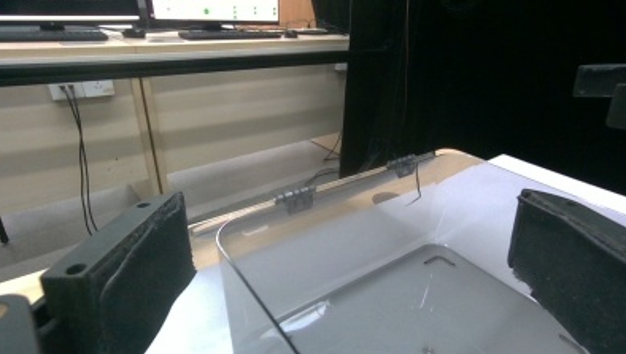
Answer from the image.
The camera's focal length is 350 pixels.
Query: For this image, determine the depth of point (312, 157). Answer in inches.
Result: About 85.6 in.
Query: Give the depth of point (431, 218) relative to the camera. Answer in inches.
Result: About 13.1 in.
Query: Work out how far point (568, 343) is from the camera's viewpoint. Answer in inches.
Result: About 9.5 in.
